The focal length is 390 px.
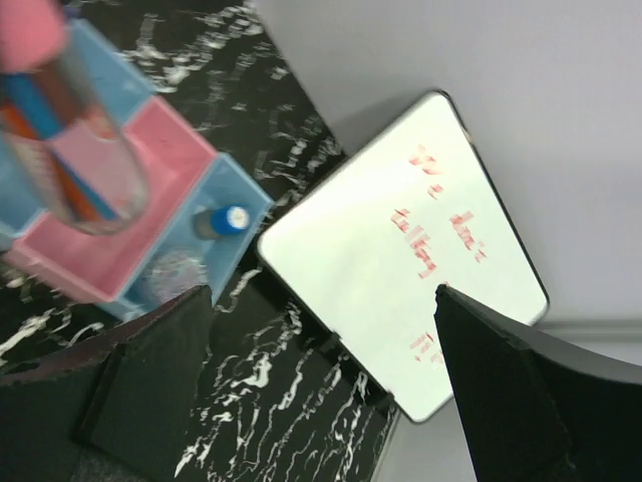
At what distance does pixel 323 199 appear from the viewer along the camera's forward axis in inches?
18.04

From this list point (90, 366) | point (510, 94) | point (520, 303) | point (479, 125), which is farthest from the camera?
point (520, 303)

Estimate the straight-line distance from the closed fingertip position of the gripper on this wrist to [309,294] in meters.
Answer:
0.342

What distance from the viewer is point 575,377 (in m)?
0.066

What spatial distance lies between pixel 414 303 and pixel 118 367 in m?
0.495

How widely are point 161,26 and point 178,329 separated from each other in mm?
446

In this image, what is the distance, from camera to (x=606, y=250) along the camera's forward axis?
1.760ft

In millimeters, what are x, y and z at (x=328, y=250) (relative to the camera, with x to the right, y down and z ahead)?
(4, 6, 480)

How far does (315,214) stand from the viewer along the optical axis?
460 mm

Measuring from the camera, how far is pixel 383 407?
0.613 meters

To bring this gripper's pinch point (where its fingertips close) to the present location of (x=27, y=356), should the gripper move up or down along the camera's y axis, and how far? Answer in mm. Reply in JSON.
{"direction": "down", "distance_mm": 70}

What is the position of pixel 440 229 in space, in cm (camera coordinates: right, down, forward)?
(15.4, -2.1, 52.2)

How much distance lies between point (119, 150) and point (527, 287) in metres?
0.600

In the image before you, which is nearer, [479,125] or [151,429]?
[151,429]

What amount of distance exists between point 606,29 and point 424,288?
0.344 metres

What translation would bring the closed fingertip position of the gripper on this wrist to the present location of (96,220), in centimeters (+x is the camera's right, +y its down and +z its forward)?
(-10.8, -3.1, 3.8)

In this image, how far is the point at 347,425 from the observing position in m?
0.552

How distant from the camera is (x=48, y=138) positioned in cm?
15.0

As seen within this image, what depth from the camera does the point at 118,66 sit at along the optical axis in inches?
13.11

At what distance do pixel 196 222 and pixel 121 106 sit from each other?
131 mm

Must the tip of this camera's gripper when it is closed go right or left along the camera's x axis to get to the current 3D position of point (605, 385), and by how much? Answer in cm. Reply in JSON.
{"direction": "right", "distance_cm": 4.4}

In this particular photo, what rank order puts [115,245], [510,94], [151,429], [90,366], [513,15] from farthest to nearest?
[510,94]
[513,15]
[115,245]
[151,429]
[90,366]

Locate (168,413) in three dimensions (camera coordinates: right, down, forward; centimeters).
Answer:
(-4.4, 4.7, 10.9)

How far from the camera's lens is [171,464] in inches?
4.39

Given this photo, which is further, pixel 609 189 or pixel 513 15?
pixel 609 189

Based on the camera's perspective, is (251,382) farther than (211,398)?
Yes
